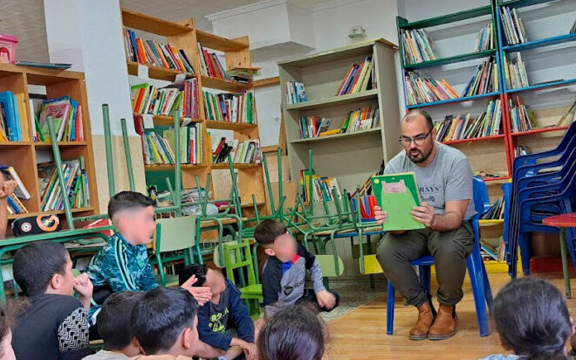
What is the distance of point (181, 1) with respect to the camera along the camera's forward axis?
6379 millimetres

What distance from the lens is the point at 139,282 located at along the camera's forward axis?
3022mm

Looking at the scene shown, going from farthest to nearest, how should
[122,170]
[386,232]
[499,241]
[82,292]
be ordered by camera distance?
[499,241]
[122,170]
[386,232]
[82,292]

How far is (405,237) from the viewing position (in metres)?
3.58

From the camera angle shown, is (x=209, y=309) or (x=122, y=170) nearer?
(x=209, y=309)

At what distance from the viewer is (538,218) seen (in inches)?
184

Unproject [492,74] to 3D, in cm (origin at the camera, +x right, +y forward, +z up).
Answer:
(182, 596, 93)

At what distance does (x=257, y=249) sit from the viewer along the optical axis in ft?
16.9

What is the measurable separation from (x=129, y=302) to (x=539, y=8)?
5.21 metres

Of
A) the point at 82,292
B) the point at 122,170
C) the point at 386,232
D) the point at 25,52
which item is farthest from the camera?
the point at 25,52

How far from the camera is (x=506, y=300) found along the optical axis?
4.21 ft

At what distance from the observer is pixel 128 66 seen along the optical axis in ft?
16.2

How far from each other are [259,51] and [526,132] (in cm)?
271

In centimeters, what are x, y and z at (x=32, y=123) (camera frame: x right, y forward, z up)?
(-147, 389, 32)

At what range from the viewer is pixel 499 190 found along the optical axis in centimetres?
602

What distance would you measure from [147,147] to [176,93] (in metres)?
0.55

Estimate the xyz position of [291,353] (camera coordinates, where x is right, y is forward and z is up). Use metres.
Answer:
(0.01, 1.40, -0.37)

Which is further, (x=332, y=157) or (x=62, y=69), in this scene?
(x=332, y=157)

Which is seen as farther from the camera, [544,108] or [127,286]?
[544,108]

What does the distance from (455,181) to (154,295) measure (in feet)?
6.85

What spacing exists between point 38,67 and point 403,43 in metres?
3.56

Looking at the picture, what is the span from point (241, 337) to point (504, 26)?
3967mm

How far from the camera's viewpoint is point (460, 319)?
376 centimetres
